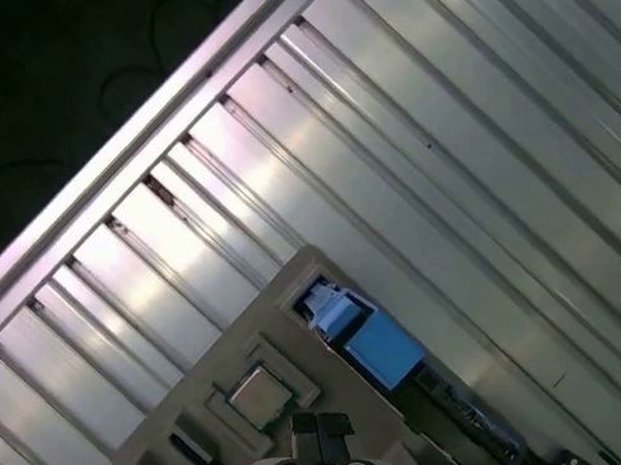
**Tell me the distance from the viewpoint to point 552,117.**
The camera is 384 mm from point 552,117.

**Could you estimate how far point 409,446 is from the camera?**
About 352 mm.

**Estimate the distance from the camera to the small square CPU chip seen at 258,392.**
It's 333 mm away.

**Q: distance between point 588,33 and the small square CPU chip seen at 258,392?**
Looks like 361 mm.

